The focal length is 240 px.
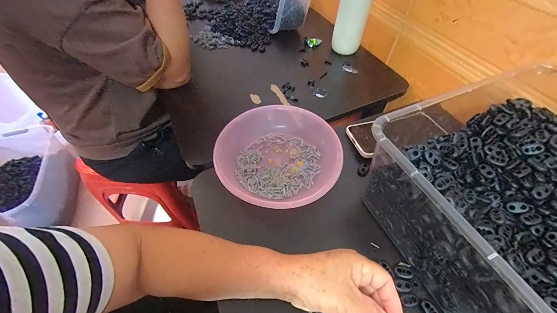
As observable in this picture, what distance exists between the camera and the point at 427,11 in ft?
1.428

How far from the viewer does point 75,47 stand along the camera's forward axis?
0.377 m

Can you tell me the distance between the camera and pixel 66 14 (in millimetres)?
327

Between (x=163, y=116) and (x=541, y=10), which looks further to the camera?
(x=163, y=116)

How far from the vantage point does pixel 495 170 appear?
0.304 m

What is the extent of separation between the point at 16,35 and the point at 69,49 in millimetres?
78

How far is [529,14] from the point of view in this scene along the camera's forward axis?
1.056 ft

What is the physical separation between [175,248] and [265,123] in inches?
9.37

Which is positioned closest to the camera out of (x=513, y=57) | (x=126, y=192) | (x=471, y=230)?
(x=471, y=230)

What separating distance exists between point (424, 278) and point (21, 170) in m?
1.463

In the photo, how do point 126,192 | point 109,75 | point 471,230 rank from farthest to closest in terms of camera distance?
point 126,192
point 109,75
point 471,230

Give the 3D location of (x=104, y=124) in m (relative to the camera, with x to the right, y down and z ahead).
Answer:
(-0.373, -0.068, 0.513)

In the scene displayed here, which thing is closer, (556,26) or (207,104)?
(556,26)

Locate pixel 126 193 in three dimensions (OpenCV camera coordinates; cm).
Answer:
(-47.8, 11.8, 75.2)

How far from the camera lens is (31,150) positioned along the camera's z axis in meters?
1.043

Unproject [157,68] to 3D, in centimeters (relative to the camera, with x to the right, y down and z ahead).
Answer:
(-21.0, -15.3, 41.5)

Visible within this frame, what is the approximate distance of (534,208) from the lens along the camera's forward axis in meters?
0.280

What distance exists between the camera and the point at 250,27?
2.018 ft

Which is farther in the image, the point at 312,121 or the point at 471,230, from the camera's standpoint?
the point at 312,121

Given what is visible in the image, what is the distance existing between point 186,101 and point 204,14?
28.7 cm

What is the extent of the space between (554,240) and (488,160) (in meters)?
0.103

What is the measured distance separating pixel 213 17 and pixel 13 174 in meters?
1.104

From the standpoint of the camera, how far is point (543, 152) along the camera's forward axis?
0.296 meters
